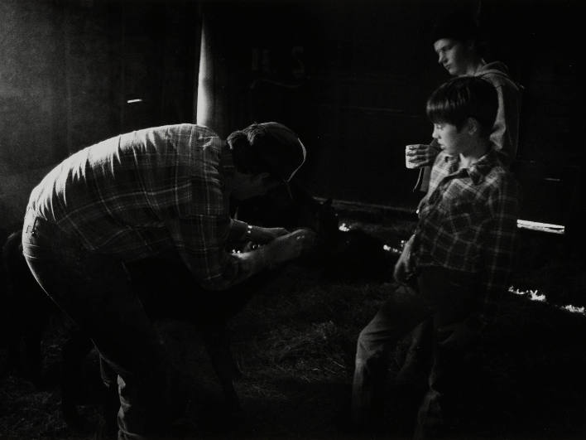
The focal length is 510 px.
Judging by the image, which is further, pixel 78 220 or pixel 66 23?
pixel 66 23

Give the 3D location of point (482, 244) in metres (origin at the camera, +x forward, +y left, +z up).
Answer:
(2.60, -0.96, -0.13)

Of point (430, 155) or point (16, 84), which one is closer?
point (430, 155)

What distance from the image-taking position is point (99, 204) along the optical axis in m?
2.30

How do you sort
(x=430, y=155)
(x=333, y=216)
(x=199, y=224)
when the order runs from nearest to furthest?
(x=199, y=224)
(x=430, y=155)
(x=333, y=216)

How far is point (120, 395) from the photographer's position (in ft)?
8.39

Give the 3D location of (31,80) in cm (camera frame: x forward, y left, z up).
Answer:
(461, 235, 125)

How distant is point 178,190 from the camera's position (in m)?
2.19

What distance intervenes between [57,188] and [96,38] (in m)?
3.53

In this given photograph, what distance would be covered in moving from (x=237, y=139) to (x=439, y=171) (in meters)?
1.49

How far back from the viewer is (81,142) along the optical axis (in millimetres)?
5313

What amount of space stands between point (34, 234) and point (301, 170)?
21.0 ft

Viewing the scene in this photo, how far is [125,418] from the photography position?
8.39 feet

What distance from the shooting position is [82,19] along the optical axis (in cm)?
505

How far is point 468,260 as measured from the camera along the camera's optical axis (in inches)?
103

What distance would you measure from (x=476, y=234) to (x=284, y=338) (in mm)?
2141

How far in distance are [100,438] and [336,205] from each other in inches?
235

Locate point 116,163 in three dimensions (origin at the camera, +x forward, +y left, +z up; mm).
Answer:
(2292, 790, 252)

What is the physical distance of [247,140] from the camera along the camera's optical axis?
7.41ft

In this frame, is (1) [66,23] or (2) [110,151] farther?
(1) [66,23]

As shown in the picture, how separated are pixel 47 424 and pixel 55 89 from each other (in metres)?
3.16

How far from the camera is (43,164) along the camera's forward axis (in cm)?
487

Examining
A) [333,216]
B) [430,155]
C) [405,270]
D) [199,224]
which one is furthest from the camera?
[333,216]
